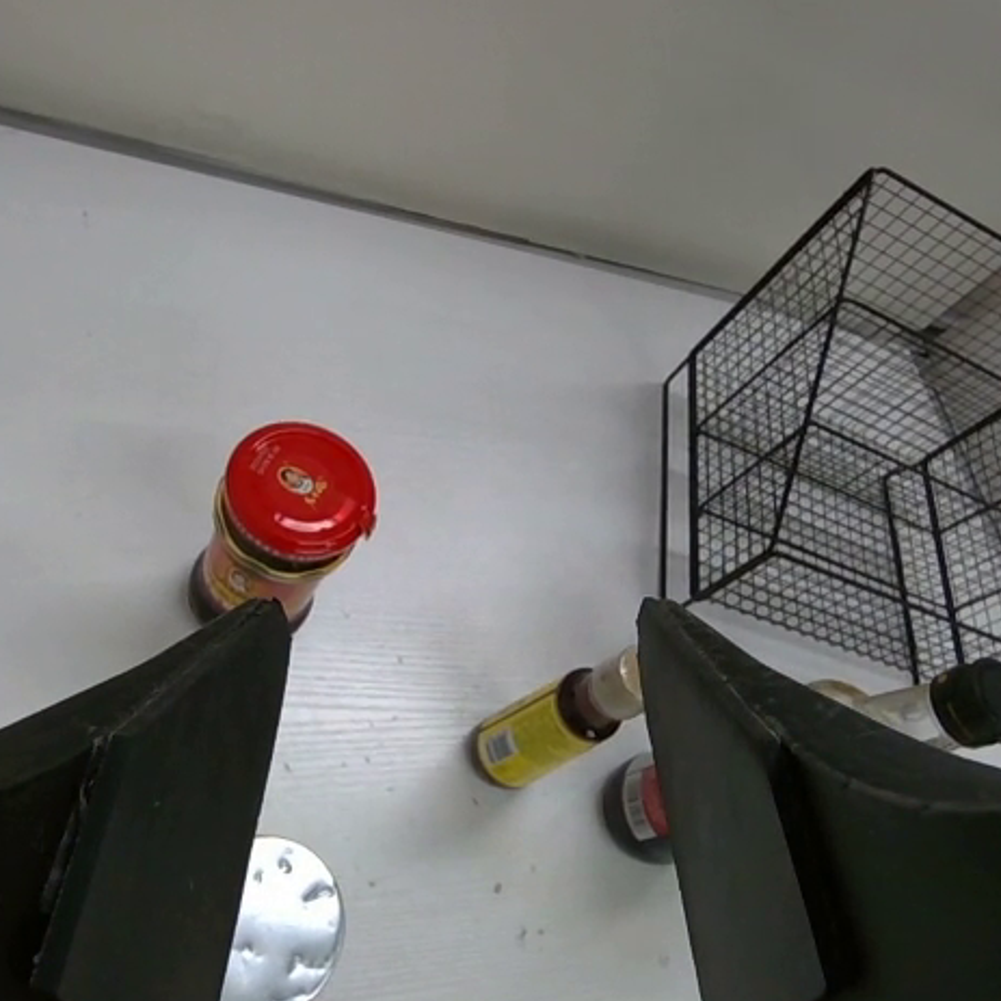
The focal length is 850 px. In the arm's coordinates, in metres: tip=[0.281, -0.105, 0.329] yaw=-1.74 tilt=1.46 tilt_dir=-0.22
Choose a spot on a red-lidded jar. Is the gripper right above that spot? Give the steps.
Red-lidded jar: pixel (295, 498)
Where the gripper would land: (205, 887)
Gap right in the picture ≈ -0.005 m, after correcting for the viewing angle (in raw pixels, the point is right of the landing spot)
Gap up in the picture ≈ 0.132 m
Picture right, in the arm's axes = (cos(yaw), sin(yaw)) = (cos(-1.74), sin(-1.74)) = (-0.168, -0.986)
Picture up, in the arm's axes = (-sin(yaw), cos(yaw)) = (0.986, -0.168)
Move = gap right · picture right + gap up · picture up = -0.005 · (-0.168, -0.986) + 0.132 · (0.986, -0.168) = (0.131, -0.017) m
Target = tip + move = (0.281, -0.105) + (0.131, -0.017) = (0.412, -0.122) m
Distance to move = √(0.131² + (-0.017)²) = 0.132 m
Lined up (within 0.02 m)? 0.132 ≥ 0.02, so no
